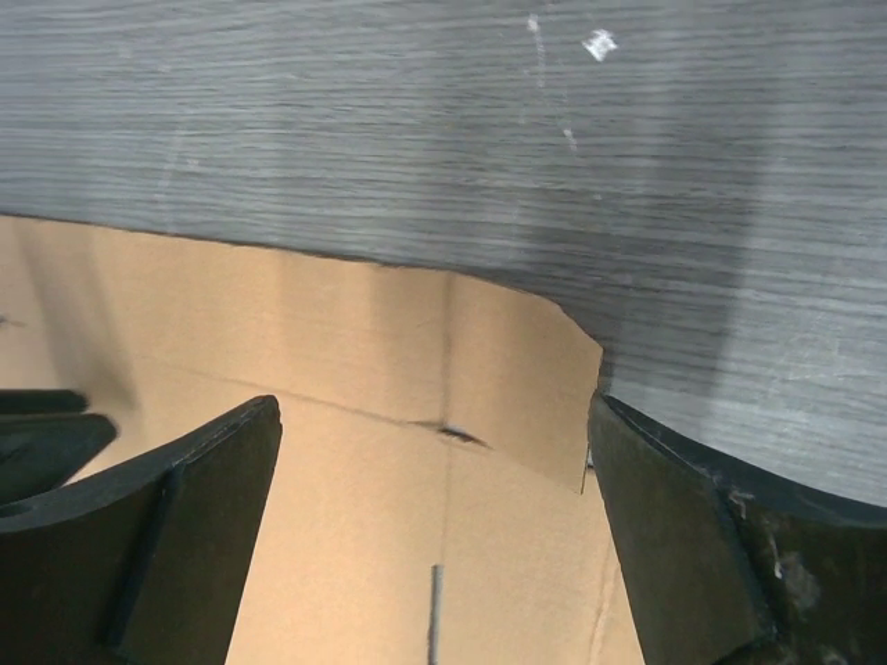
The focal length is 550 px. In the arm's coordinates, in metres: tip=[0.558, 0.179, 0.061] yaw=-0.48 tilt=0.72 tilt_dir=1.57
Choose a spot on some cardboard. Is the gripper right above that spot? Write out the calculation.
Cardboard: at (173, 329)
Going straight down, the gripper lands at: (475, 364)
Offset right in the picture ~ -0.140 m
Offset up in the picture ~ 0.000 m
Picture right, in the arm's axes = (cos(yaw), sin(yaw)) = (cos(-0.48), sin(-0.48)) = (0.887, -0.462)
Picture up, in the arm's axes = (-sin(yaw), cos(yaw)) = (0.462, 0.887)
Move = offset right * picture right + offset up * picture up = -0.140 * (0.887, -0.462) + 0.000 * (0.462, 0.887) = (-0.124, 0.065) m
New position = tip + move = (0.558, 0.179) + (-0.124, 0.065) = (0.434, 0.244) m
Length of the move = sqrt((-0.124)**2 + 0.065**2) = 0.140 m
Lined up (within 0.02 m)? 0.140 >= 0.02, so no
